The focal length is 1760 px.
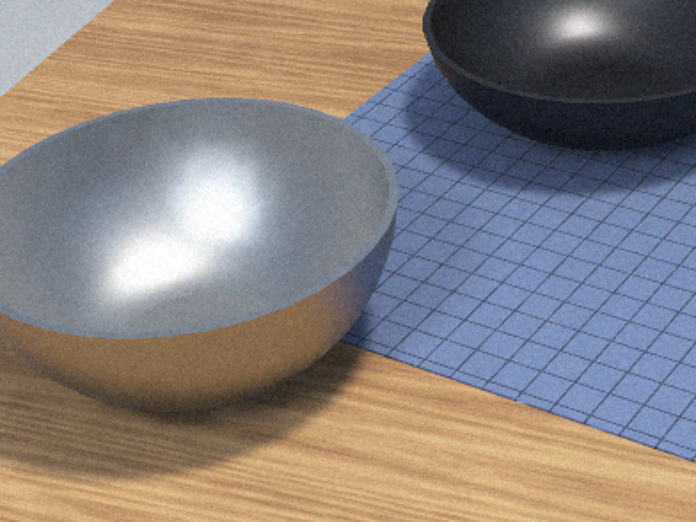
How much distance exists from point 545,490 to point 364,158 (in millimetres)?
137

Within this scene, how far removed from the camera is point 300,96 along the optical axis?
75.5 cm

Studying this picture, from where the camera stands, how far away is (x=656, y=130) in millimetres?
651

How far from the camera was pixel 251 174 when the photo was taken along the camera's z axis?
2.096ft

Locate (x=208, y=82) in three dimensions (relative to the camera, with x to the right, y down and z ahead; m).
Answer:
(-0.061, -0.078, 0.774)

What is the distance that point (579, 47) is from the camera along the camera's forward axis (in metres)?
0.753

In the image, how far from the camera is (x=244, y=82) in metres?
0.771

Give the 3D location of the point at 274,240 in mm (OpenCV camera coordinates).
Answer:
(-26, -7, 635)

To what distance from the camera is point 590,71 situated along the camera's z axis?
0.739 m

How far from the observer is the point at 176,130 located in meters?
0.638

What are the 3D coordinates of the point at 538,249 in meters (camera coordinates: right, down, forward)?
(0.070, -0.004, 0.640)

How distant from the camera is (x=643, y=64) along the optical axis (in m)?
0.740

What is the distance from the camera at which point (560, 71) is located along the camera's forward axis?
74.2 centimetres
